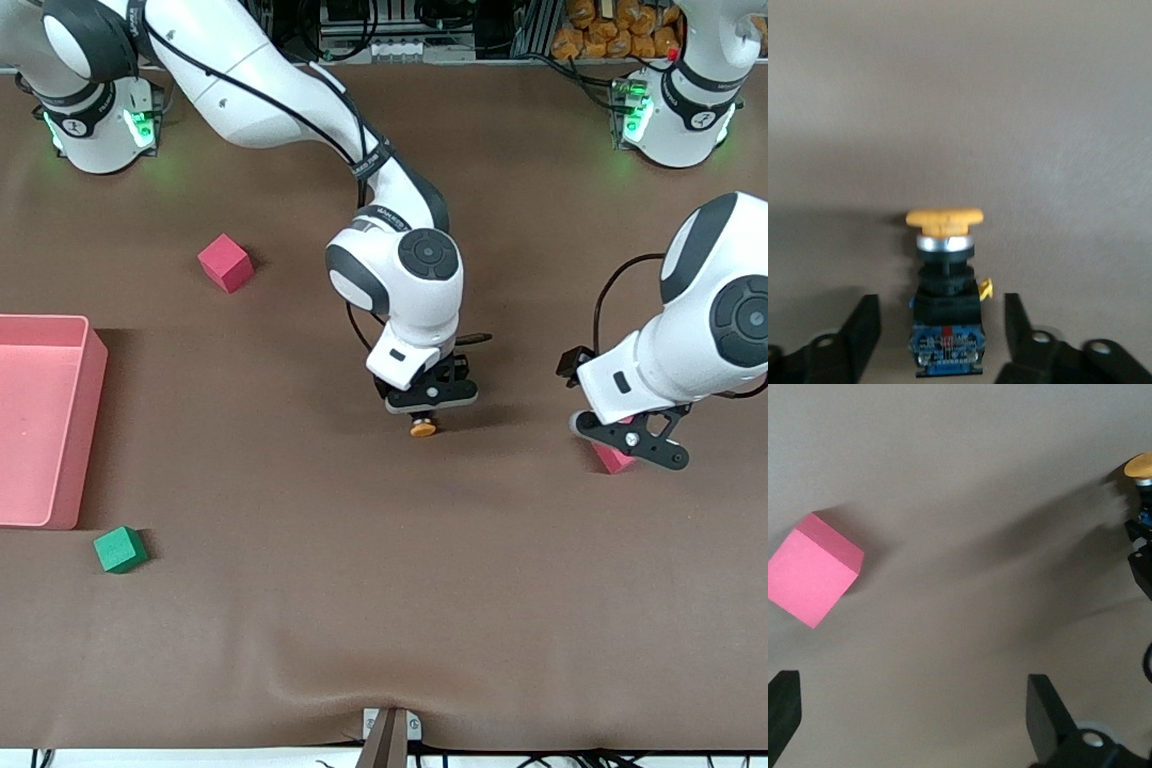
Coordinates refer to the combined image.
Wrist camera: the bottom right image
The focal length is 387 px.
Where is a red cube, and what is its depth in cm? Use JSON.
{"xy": [808, 569], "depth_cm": 29.3}
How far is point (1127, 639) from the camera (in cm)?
40.9
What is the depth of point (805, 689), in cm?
39.2
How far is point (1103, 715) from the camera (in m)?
0.437
